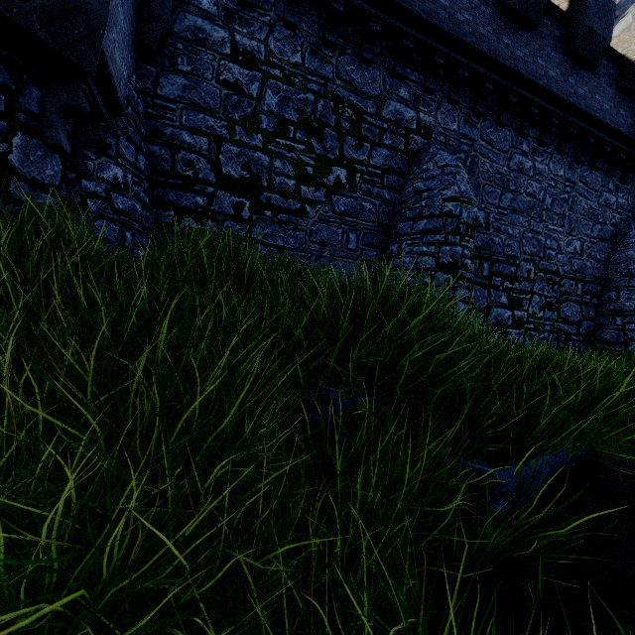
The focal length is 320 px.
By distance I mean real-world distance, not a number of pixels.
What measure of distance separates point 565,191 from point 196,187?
1240cm

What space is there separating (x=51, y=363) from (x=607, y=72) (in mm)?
16996

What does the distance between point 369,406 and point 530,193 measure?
11.6m

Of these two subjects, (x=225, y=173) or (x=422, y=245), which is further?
(x=422, y=245)

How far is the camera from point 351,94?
7961mm

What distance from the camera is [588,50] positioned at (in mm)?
9938

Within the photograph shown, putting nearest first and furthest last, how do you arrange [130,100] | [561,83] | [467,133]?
[130,100] < [467,133] < [561,83]

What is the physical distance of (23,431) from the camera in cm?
124

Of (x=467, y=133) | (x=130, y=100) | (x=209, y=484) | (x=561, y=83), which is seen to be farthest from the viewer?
(x=561, y=83)

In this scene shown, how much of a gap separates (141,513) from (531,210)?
516 inches

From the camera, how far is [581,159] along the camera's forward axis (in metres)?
11.2

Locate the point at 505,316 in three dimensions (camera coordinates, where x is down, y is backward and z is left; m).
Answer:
(-0.05, -10.70, -6.33)

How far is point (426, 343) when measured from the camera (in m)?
2.56

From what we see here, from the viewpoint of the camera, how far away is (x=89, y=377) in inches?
53.9

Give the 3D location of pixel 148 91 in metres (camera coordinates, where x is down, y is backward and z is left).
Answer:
(-4.50, -6.32, 3.37)

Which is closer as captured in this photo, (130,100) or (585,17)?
(130,100)

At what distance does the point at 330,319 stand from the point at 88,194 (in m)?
4.77

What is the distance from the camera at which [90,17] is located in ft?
11.7

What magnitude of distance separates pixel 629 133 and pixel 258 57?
13.6 meters

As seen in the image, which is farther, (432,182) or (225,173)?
(432,182)

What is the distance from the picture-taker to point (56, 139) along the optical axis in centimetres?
392

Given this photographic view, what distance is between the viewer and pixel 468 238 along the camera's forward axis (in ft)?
26.1

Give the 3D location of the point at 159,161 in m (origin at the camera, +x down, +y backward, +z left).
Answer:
(-3.20, -6.49, 3.24)
